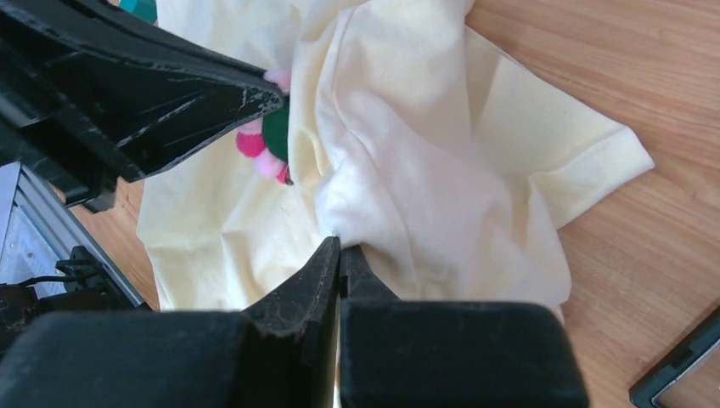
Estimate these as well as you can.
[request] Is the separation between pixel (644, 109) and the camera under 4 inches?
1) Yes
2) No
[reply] 2
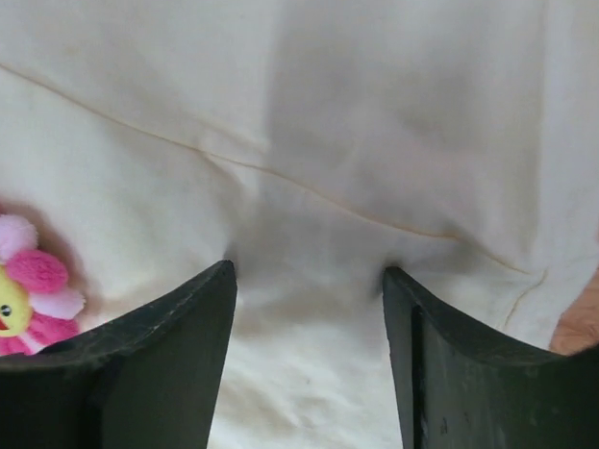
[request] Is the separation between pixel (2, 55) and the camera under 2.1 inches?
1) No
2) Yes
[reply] 1
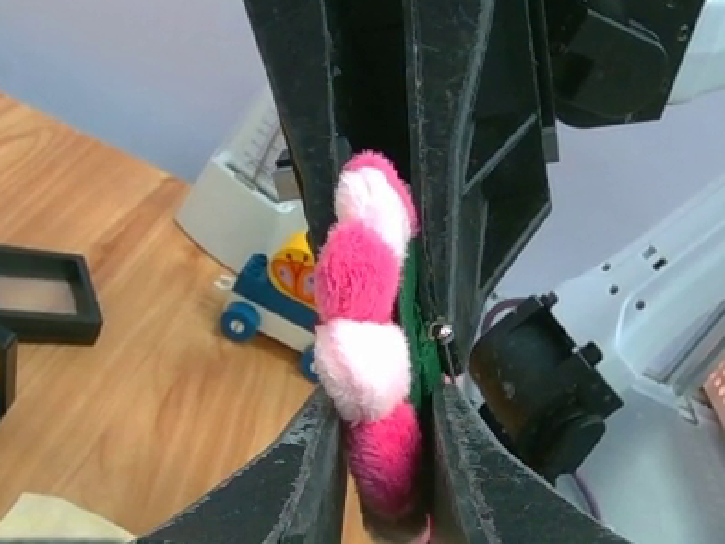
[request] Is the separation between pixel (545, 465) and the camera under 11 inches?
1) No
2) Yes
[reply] 1
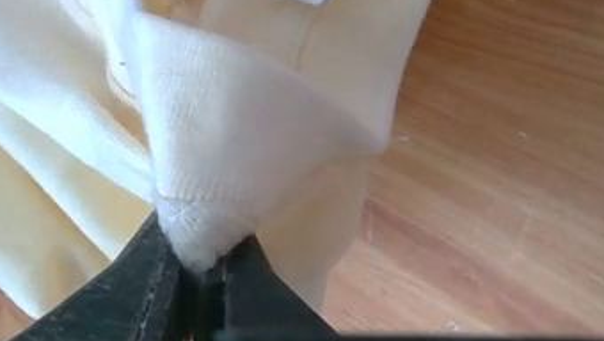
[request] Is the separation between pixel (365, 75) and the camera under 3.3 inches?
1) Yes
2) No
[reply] 2
